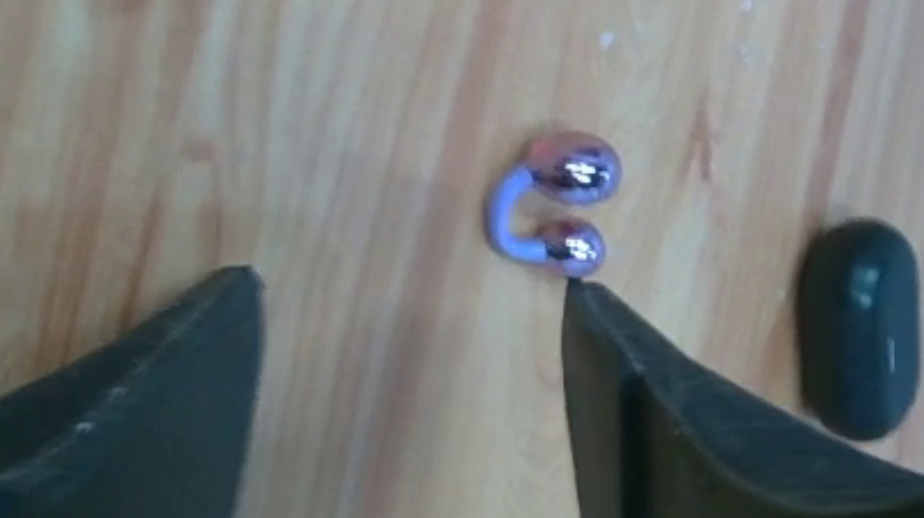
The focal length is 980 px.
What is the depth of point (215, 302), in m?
0.14
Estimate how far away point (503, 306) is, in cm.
19.3
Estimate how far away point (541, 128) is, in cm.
19.4
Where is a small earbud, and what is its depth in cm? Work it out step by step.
Pixel: (571, 165)
Edge pixels: (540, 264), (566, 132)
Apparent size = √((566 - 540)² + (264 - 132)²) = 135 px
Actual size ≈ 2.7 cm
Distance from the camera = focal length × actual size / apparent size = 980 × 2.7 / 135 = 19.6 cm
